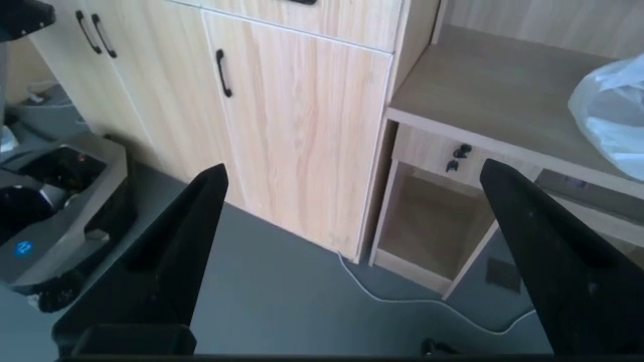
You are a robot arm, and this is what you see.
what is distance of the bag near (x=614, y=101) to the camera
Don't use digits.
Seventy centimetres

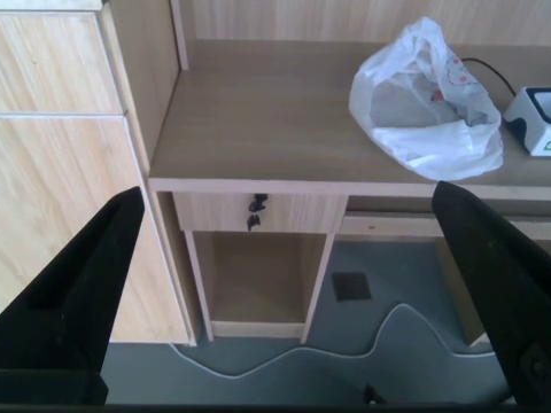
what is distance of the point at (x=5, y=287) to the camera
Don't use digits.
Seventy-six centimetres

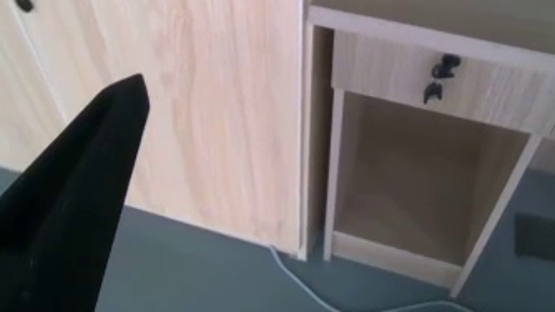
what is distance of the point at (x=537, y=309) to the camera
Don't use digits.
One hundred nine centimetres

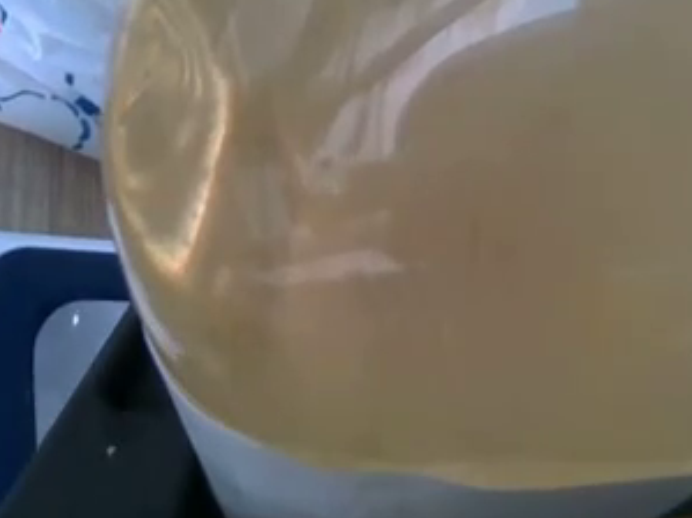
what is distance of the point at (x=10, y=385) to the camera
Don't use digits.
Fifteen centimetres

